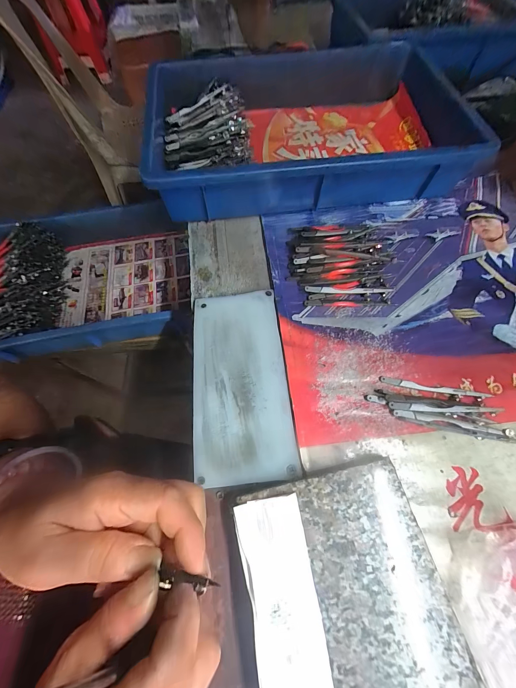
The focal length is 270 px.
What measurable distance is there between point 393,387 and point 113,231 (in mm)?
625

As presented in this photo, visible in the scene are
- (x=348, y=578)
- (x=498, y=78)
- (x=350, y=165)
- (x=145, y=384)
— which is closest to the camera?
(x=348, y=578)

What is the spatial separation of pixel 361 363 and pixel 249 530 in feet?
0.612

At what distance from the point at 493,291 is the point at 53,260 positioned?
2.429ft

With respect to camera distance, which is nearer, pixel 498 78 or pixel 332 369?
pixel 332 369

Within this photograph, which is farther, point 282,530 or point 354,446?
point 354,446

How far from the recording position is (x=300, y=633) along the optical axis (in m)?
0.179

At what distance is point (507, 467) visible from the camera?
244 mm

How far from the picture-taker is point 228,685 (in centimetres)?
18.4

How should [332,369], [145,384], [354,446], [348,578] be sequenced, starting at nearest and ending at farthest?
[348,578], [354,446], [332,369], [145,384]

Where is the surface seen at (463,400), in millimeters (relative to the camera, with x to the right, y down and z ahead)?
(204, 56, 266)

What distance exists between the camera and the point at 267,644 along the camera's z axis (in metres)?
0.175

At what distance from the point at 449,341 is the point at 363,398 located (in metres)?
0.121

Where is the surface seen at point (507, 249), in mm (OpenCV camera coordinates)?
(325, -123, 350)

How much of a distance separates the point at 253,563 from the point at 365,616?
8.2 centimetres

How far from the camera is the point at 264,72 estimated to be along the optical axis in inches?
17.58

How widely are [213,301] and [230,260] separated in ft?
0.237

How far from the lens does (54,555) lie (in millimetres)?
140

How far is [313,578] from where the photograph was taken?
192mm

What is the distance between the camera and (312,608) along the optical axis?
0.184 metres

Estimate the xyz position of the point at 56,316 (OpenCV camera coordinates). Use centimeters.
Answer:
(-37.8, -5.1, 50.4)

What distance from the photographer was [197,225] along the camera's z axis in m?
0.378
